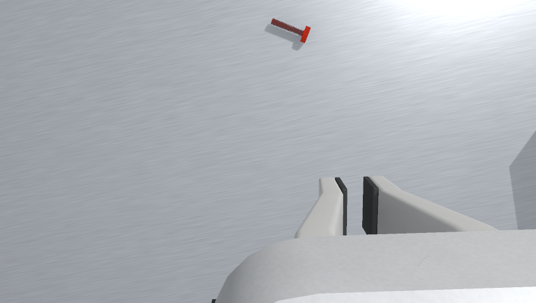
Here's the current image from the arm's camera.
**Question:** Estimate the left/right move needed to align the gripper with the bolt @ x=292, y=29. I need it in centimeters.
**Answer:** Left 1.2 centimeters

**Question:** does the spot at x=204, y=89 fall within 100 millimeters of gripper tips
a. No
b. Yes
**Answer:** a.

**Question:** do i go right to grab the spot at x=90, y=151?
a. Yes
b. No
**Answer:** b.

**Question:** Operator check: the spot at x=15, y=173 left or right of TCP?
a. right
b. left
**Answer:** b.

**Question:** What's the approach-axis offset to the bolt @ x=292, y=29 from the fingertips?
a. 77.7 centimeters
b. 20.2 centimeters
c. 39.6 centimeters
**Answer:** b.

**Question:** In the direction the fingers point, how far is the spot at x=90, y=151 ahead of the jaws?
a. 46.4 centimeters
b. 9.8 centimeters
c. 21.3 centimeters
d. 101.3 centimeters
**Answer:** c.

